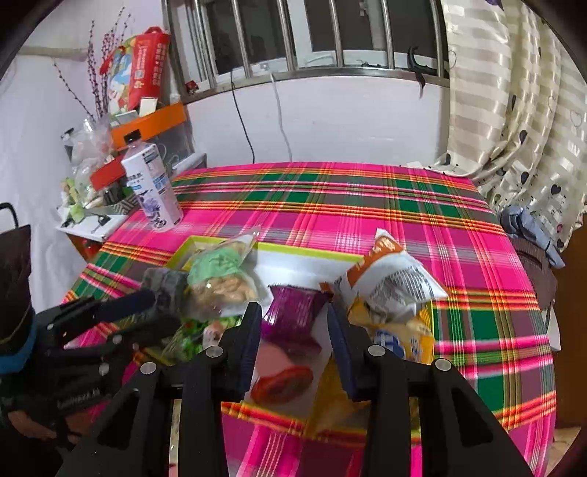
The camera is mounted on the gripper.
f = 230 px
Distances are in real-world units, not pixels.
The segment joining the point at <265, 240> and the point at <396, 406> has a length of 26.9 centimetres.
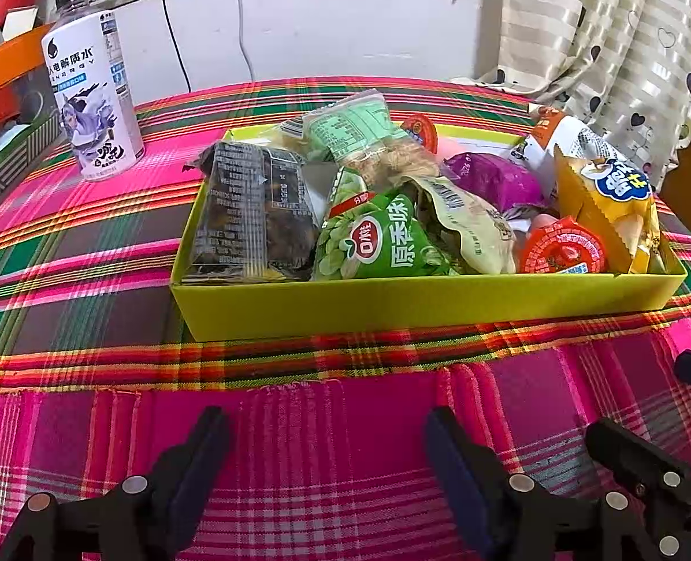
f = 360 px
The segment joining the point at <331, 434> and the point at <352, 388> has a length of 2.0 centimetres.
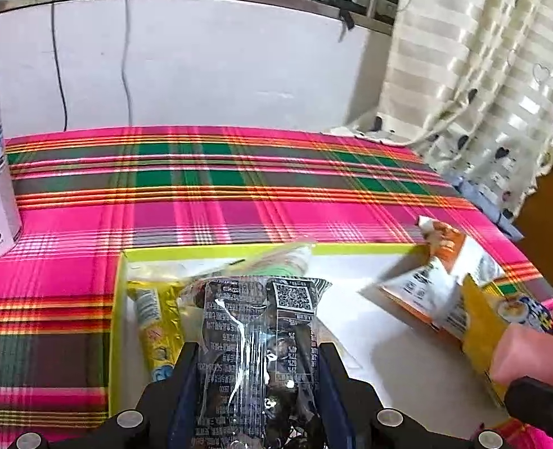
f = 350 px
The segment joining the point at <220, 317> and the point at <427, 91> has a length of 60.2 centimetres.
